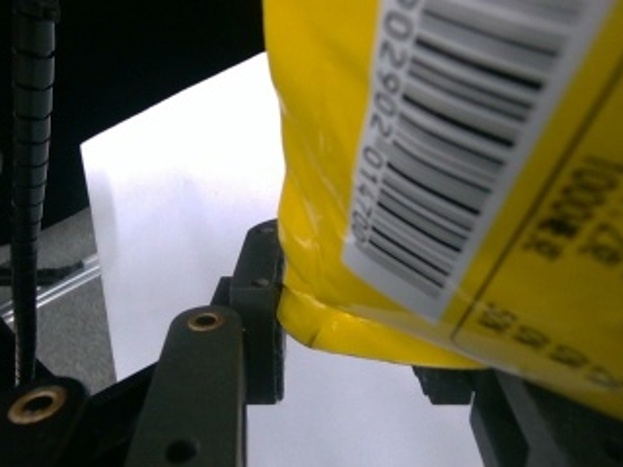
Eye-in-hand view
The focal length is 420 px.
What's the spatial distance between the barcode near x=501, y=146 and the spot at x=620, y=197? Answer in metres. 0.016 m
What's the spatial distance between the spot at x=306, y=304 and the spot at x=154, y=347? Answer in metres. 0.177 m
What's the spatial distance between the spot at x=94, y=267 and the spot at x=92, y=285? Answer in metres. 0.054 m
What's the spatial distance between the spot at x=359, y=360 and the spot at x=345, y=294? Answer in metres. 0.136 m
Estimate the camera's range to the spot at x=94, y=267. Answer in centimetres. 120.9 cm
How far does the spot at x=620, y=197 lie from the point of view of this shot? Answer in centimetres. 4.5 cm
